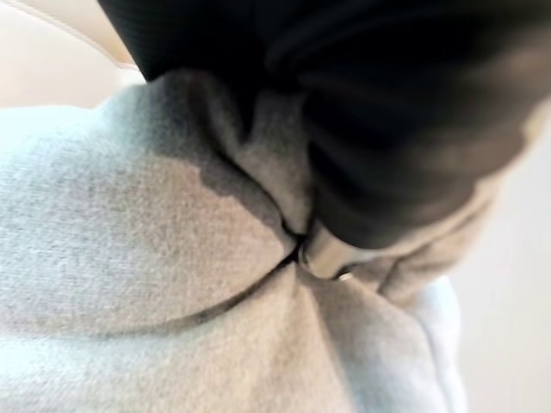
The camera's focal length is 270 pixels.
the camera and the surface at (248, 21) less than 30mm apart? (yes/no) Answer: No.
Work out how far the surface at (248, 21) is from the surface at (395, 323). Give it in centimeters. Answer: Around 9.7cm.
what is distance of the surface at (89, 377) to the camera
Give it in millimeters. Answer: The camera is 65mm from the surface at (89, 377).
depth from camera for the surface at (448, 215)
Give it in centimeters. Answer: The surface at (448, 215) sits about 7.2cm away.
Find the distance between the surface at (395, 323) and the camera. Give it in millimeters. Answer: I'd say 91mm.
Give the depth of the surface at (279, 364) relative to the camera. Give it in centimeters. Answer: I'd estimate 7.8cm.
